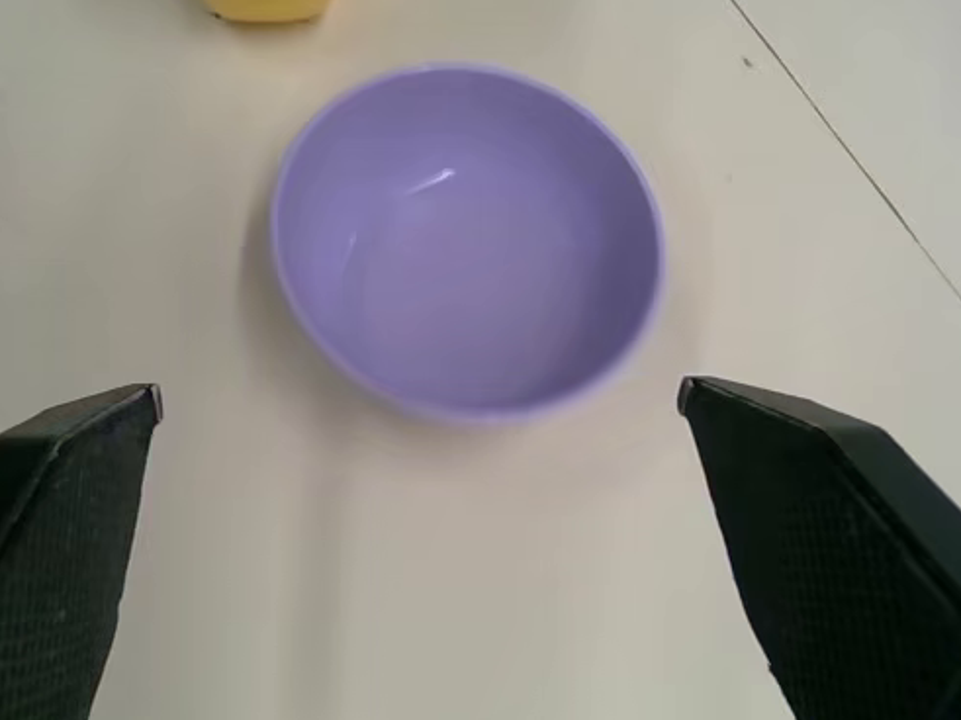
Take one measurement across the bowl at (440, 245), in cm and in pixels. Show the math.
Real size ≈ 13.2 cm
Edge pixels: (274, 261), (660, 226)
Apparent size = √((660 - 274)² + (261 - 226)²) = 388 px
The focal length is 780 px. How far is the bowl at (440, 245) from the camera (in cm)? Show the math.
Distance from the camera = focal length × real size / apparent size = 780 × 13.2 / 388 = 26.5 cm
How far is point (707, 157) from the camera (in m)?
0.33
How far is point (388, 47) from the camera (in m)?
0.32
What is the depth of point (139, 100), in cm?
28.9
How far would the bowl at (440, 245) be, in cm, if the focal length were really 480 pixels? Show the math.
Distance from the camera = focal length × real size / apparent size = 480 × 13.2 / 388 = 16.3 cm
